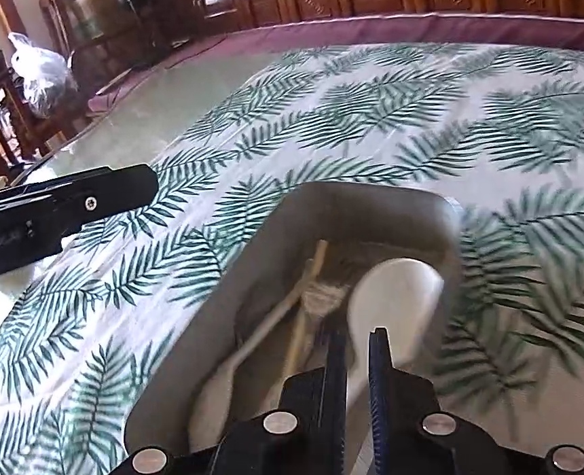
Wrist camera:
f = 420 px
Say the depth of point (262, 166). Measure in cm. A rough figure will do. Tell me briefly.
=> Looking through the camera, point (262, 166) is about 43 cm away.
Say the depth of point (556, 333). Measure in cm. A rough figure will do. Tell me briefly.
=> Looking through the camera, point (556, 333) is about 20 cm away.
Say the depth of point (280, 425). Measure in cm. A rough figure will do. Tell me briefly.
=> Looking through the camera, point (280, 425) is about 8 cm away.
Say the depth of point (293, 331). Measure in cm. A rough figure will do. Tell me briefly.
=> Looking through the camera, point (293, 331) is about 25 cm away.
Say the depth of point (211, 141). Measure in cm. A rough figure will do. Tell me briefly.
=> Looking through the camera, point (211, 141) is about 52 cm away.
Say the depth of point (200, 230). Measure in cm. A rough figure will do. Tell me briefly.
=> Looking through the camera, point (200, 230) is about 38 cm away.
